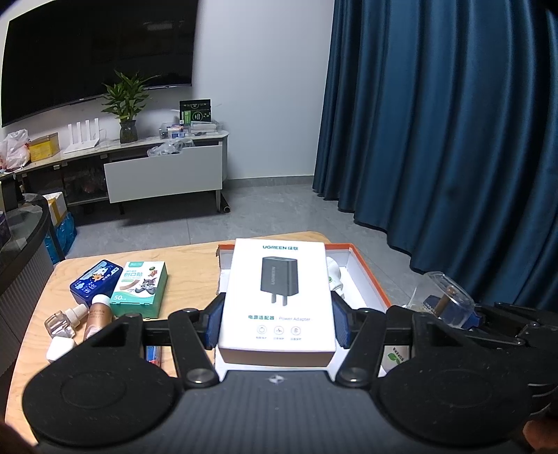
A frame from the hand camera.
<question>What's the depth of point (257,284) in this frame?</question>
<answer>129 mm</answer>
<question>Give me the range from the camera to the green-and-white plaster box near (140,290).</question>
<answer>300 mm</answer>
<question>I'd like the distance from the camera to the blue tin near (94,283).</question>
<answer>295 mm</answer>
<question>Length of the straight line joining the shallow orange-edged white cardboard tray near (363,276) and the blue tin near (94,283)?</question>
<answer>389 mm</answer>
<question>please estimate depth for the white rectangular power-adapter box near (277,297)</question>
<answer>124 mm</answer>
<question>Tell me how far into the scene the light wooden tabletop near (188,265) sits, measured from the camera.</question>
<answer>400 mm</answer>
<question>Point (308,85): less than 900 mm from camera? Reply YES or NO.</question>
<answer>NO</answer>
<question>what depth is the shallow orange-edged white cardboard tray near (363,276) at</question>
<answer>366 mm</answer>
